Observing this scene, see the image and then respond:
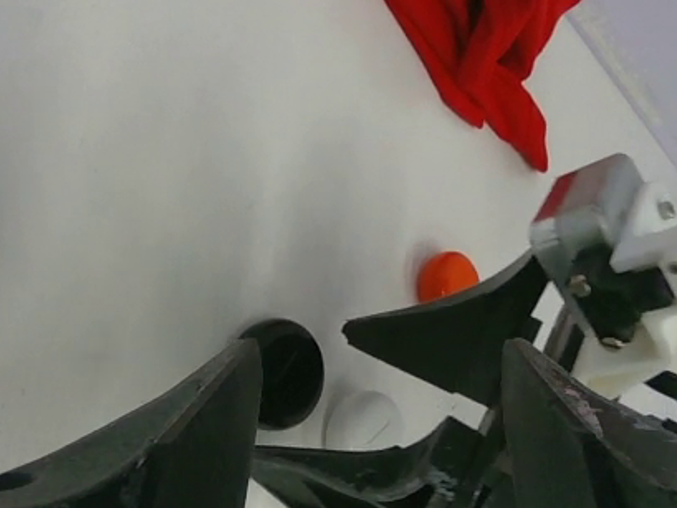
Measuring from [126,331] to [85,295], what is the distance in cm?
2.1

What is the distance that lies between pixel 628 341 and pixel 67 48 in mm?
220

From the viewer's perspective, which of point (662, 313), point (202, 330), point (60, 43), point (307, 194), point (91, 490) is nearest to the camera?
point (91, 490)

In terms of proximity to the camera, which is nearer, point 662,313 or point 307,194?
point 662,313

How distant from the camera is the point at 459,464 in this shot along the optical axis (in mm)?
177

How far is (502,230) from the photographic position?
0.469 metres

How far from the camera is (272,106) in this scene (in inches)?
12.58

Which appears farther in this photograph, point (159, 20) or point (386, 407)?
point (386, 407)

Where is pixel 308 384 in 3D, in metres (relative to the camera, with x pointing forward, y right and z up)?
(0.289, -0.013, -0.058)

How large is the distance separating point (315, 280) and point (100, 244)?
0.111 m

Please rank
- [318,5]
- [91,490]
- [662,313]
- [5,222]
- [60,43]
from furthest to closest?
1. [318,5]
2. [60,43]
3. [5,222]
4. [662,313]
5. [91,490]

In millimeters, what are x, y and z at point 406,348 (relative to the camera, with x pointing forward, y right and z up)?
(307, 33, -45)

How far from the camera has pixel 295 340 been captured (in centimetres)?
28.8

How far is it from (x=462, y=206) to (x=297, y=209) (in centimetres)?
15.3

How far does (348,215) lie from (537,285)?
0.125 meters

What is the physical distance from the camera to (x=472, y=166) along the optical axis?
450 mm

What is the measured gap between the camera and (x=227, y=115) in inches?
11.78

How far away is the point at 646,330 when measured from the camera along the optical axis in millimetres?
162

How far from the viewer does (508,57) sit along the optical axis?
0.454 m

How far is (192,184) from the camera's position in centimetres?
28.1

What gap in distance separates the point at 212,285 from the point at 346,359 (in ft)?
0.293

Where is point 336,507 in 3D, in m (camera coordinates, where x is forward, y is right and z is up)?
(0.237, 0.000, -0.094)

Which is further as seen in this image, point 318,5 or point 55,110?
point 318,5
